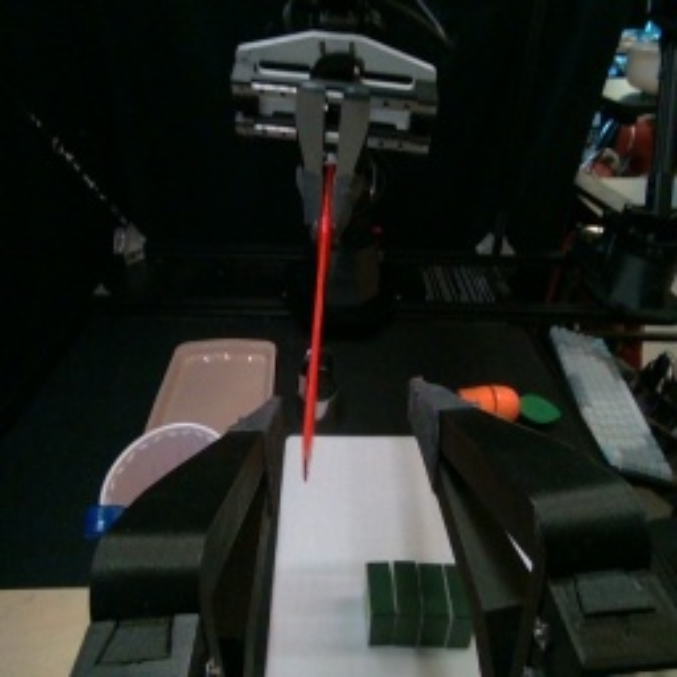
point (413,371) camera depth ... 0.615 m
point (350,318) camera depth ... 0.670 m
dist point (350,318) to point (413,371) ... 0.125 m
